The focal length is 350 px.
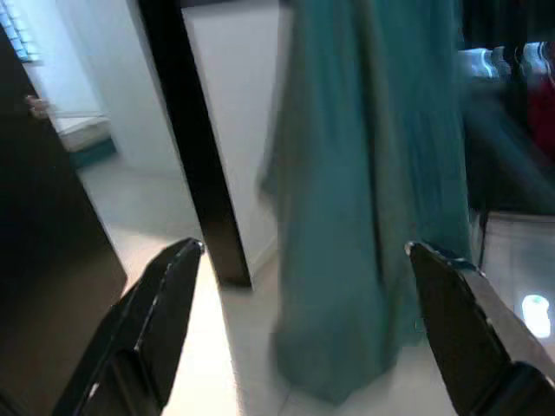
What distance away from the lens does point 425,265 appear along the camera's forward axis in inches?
3.92

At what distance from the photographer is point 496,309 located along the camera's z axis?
7.3 cm

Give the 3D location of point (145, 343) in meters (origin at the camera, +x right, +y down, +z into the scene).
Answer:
(-0.027, 0.027, 0.070)

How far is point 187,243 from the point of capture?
0.106 m

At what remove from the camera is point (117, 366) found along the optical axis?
2.50 inches

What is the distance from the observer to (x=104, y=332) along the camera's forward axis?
0.222 feet

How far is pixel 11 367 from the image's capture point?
2.828 ft

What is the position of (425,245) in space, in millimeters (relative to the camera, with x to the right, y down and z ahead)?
(44, 11, 104)

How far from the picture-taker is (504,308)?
0.074 meters

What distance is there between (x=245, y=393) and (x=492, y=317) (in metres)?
1.063

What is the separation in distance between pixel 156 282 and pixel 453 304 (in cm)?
7.0

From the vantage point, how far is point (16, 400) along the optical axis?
2.806 feet

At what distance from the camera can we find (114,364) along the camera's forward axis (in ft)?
0.207

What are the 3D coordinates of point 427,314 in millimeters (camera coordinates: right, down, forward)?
(42, 29, 97)
